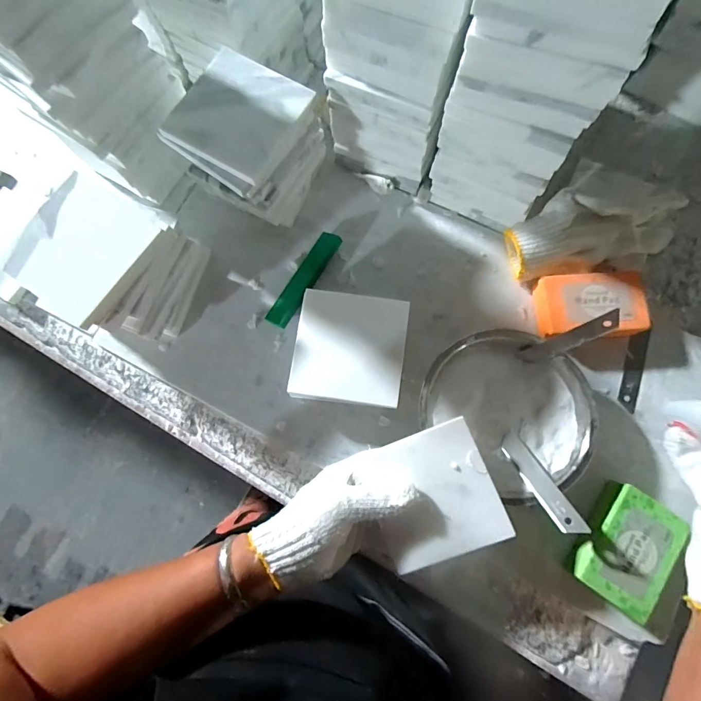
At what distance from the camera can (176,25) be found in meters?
0.408

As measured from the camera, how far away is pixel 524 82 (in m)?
0.273

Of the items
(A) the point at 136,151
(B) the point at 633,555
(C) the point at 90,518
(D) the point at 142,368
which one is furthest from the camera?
(C) the point at 90,518

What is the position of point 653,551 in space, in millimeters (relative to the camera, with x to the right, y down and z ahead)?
(252, 167, 339)

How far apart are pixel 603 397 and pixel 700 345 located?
11.3 cm

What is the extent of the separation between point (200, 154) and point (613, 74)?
308 mm

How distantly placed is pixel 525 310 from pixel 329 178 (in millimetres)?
258

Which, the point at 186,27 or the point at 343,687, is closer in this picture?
the point at 343,687

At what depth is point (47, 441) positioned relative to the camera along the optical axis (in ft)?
3.760

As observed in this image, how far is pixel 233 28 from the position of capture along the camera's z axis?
1.229 feet

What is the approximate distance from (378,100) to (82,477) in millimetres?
1271

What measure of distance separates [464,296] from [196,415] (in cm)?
30.5

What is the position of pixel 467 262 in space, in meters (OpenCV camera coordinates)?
(0.124, -0.093, 0.432)

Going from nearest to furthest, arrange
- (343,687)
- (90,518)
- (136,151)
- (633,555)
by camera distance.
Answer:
(343,687)
(633,555)
(136,151)
(90,518)

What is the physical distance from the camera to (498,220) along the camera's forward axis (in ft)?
1.398

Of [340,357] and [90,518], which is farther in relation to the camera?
[90,518]

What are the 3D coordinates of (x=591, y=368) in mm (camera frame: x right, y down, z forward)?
(241, 18, 407)

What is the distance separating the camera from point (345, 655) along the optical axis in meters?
0.335

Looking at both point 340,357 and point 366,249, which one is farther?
point 366,249

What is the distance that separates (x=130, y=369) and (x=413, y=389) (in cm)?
29.7

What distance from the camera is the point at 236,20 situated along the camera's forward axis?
37.1 cm

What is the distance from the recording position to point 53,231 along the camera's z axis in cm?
34.1

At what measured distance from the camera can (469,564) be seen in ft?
1.223
